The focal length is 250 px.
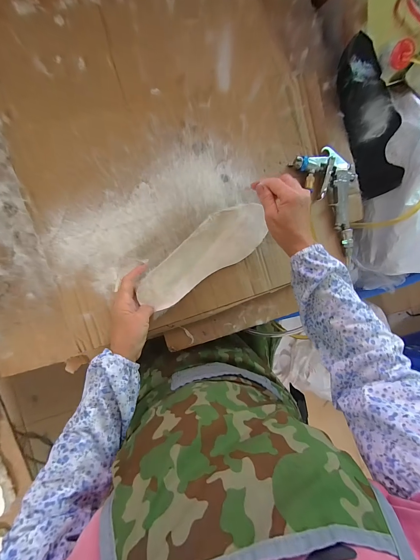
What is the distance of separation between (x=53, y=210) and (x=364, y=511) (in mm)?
535

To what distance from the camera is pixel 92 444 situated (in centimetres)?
30.5

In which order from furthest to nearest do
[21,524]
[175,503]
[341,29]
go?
[341,29]
[21,524]
[175,503]

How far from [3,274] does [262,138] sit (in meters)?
0.545

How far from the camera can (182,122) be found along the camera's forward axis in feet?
1.517

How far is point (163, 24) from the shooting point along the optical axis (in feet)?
1.483

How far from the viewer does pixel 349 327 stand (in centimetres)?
33.1

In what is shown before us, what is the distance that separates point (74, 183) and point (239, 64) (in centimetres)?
37.0

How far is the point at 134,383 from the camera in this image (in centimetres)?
35.5

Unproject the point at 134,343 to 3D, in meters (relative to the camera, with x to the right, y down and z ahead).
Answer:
(-0.104, 0.088, 0.349)

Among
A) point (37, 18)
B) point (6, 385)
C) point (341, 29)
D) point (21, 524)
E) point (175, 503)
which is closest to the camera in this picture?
point (175, 503)

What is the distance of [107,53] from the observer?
1.429 ft

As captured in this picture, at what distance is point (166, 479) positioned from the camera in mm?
202

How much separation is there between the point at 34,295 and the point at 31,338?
0.080 meters

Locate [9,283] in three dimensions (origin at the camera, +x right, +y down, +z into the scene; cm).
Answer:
(-36.8, 0.7, 46.4)

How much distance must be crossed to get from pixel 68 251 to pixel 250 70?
1.529ft

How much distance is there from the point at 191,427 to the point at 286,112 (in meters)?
0.547

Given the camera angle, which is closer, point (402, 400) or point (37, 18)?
point (402, 400)

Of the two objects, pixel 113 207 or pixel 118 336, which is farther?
pixel 113 207

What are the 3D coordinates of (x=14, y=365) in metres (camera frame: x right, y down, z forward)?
(-0.367, 0.161, 0.475)

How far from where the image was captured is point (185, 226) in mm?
456

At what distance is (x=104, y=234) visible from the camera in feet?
1.453
